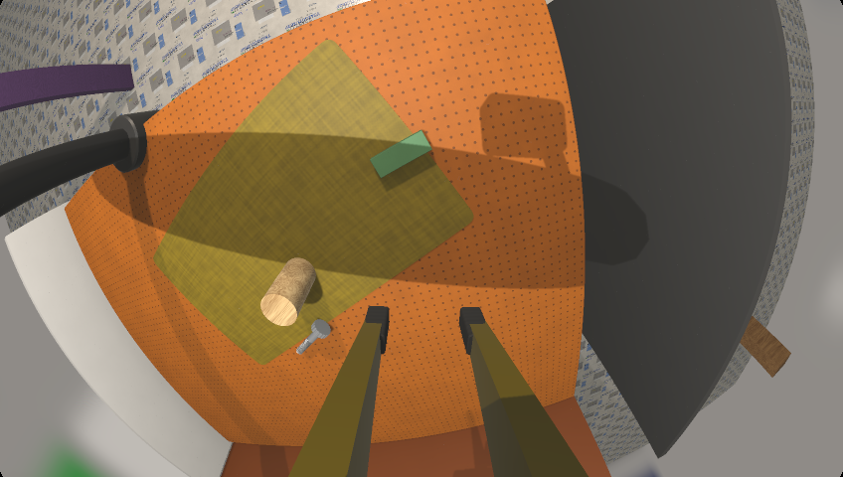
(1) How far sideways, vertically and forward or back is the block from the tool tip? In centimetres, please.
Solution: left: 1.9, up: 7.0 and forward: 22.0
(2) fingertips—the cylinder distance? In centimetres, please. Just the number.
Solution: 24.3
(3) How far to the left or right of where the gripper is pointing is the bolt? In centimetres, please.
Solution: left: 14.6
(4) How much farther forward along the approach axis is the bolt than the fingertips? In centimetres, please. Just the number.
Solution: 24.2
(5) How far forward must the end effector still travel before its fingertips come level with the surface at (x=407, y=213)? In centimetres, please. Just the number.
Solution: 24.7
